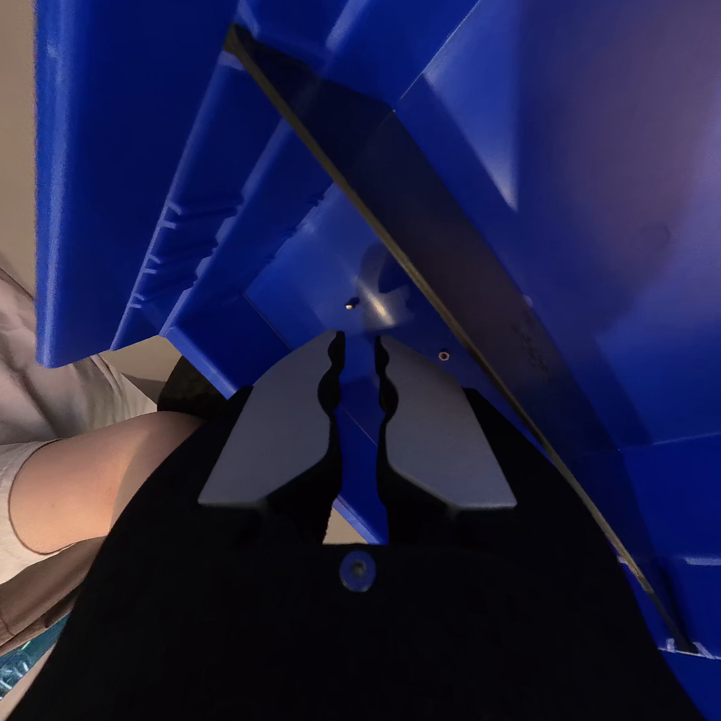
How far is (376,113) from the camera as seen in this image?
0.092 meters

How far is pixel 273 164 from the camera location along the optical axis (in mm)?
93

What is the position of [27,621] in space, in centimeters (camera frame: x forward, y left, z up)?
(41.7, 45.9, -36.0)

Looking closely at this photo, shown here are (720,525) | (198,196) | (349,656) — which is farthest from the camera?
(720,525)

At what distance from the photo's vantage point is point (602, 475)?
0.331ft

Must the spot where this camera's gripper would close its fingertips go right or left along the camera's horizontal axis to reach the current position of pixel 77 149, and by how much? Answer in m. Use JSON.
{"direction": "left", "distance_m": 0.051}

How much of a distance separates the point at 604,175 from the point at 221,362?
0.605 ft

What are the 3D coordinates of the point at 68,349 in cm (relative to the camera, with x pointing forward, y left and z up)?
(11.4, 11.1, 0.4)

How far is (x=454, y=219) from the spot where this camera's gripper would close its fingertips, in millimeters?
64

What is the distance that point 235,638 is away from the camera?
0.041 meters

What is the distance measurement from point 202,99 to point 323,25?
0.101 feet

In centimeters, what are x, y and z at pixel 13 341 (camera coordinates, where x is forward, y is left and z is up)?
(33.9, 38.9, 2.1)

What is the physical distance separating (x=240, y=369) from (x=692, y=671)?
0.210m

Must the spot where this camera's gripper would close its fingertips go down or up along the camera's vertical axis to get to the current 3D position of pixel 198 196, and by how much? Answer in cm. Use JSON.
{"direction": "up", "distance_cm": 3.6}

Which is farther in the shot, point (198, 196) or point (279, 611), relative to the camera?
point (198, 196)

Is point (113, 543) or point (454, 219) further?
point (454, 219)

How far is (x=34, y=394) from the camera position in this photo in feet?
1.100

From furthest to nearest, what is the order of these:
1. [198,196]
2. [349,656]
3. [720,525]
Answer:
[720,525]
[198,196]
[349,656]

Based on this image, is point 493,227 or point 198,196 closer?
point 198,196

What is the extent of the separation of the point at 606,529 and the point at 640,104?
12.2cm

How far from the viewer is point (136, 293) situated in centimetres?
10.9

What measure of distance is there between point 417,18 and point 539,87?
44 mm

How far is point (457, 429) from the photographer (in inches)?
3.14

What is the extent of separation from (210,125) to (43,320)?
0.081 m

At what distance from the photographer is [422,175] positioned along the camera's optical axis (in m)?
0.099

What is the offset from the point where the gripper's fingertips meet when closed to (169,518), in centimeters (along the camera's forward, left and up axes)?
(-8.4, 3.7, -4.1)

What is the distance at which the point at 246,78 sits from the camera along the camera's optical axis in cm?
6.2
